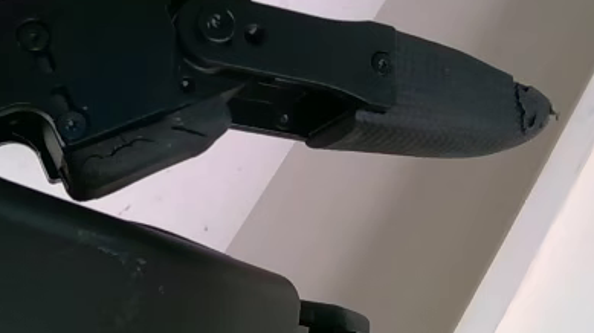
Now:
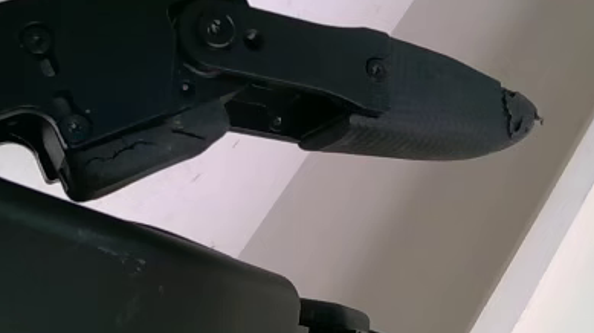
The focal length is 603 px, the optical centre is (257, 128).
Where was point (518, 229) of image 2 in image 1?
[512, 206]
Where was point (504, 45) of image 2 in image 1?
[493, 22]
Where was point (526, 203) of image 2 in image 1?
[519, 180]
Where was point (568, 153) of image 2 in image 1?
[560, 128]
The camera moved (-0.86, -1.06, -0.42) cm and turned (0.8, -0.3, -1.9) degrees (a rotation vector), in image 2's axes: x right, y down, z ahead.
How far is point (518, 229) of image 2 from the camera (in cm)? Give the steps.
In image 1: (512, 206)
Lens distortion: small
With the camera's turn undone = (512, 206) rotated by (-0.8, 0.3, 1.9) degrees = (513, 223)
Disparity in y = 223 − 229 = -6 px, too small to triangulate
Estimated depth ≈ 92.8 cm
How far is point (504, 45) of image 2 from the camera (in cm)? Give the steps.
In image 1: (493, 22)
Lens distortion: small
With the camera's turn undone = (493, 22) rotated by (-0.8, 0.3, 1.9) degrees = (499, 38)
Disparity in y = 38 − 45 = -7 px, too small to triangulate
Estimated depth ≈ 101.6 cm
